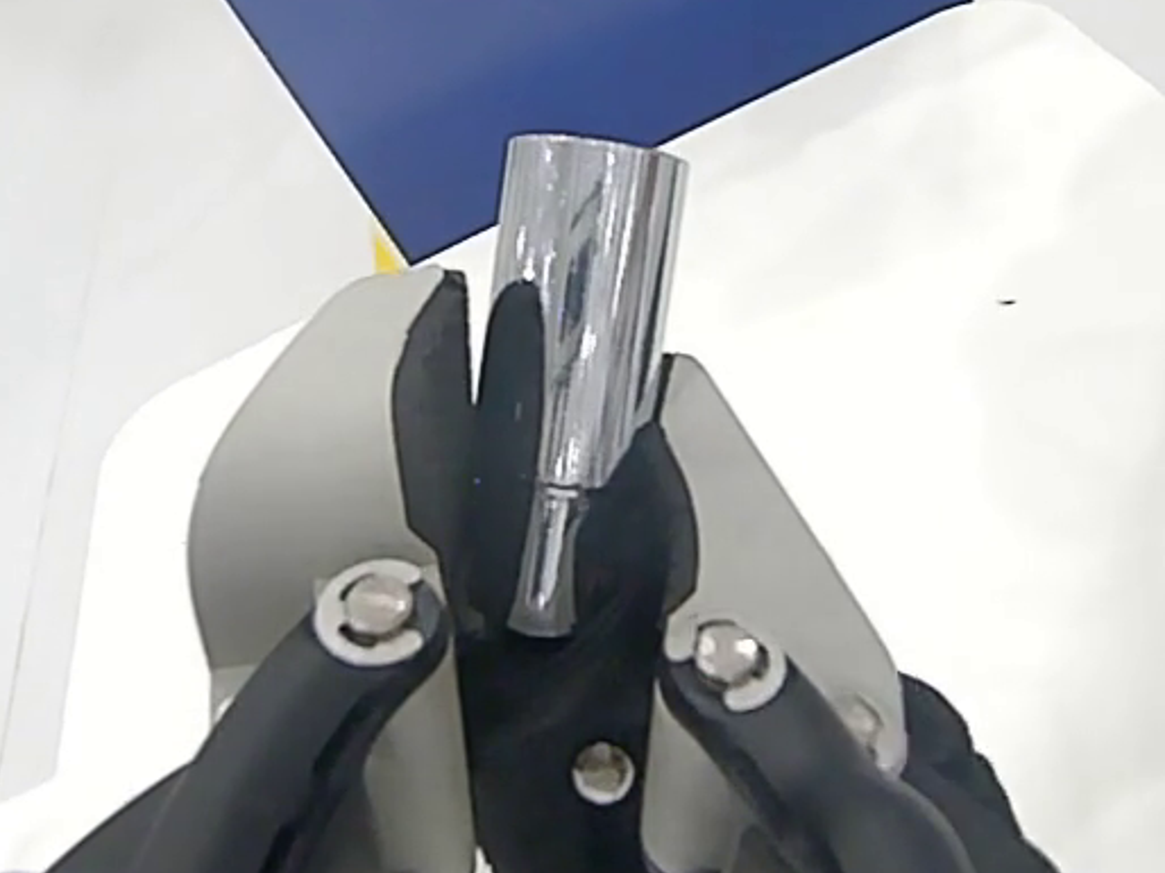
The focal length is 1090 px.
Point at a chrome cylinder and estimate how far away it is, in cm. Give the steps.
Pixel: (590, 212)
Opposite edges: (541, 633), (597, 142)
Apparent span = √((597 − 541)² + (633 − 142)²) = 494 px
Physical span ≈ 5.0 cm
Distance from the camera = focal length × physical span ÷ apparent span = 1090 × 5.0 ÷ 494 = 11.0 cm
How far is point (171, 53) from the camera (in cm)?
274.0
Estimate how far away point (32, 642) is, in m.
1.50
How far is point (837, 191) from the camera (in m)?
0.55
